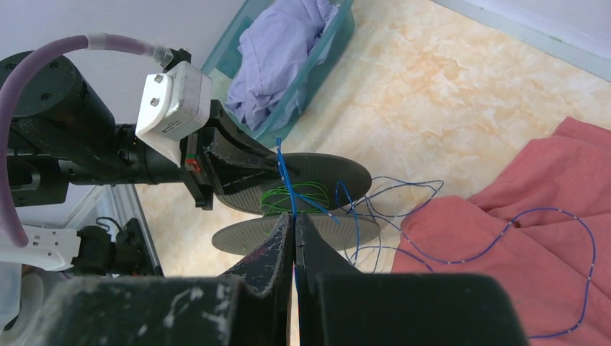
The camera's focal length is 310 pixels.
Is point (504, 162) or is point (107, 254) the farther one from the camera? Return JSON. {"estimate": "point (107, 254)"}
What's the distance from my viewpoint to point (231, 55)? [inches] A rough figure will do. Return JSON. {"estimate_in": 25}
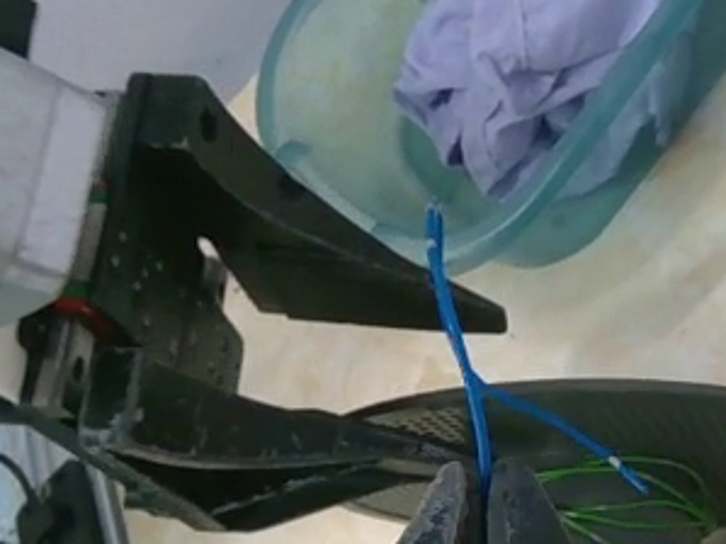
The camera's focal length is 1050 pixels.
Is point (528, 219) or is point (445, 350) the farther one from the camera? Return JSON. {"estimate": "point (445, 350)"}
What's the distance from my viewpoint to point (207, 273)? [inches] A rough figure will do. Return JSON. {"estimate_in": 12}
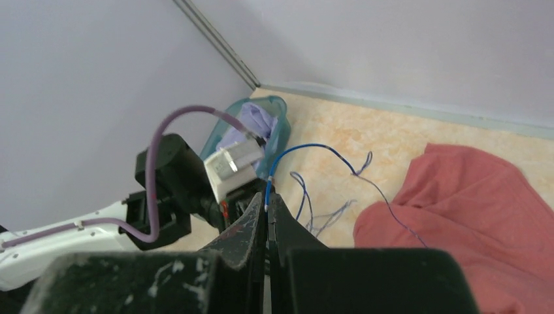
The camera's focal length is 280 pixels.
Is point (407, 163) or is point (257, 16) the farther one from the camera? Return JSON. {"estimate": "point (257, 16)"}
What's the distance from my viewpoint to point (135, 70)? [inches] A rough figure will do. Return JSON. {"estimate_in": 31}
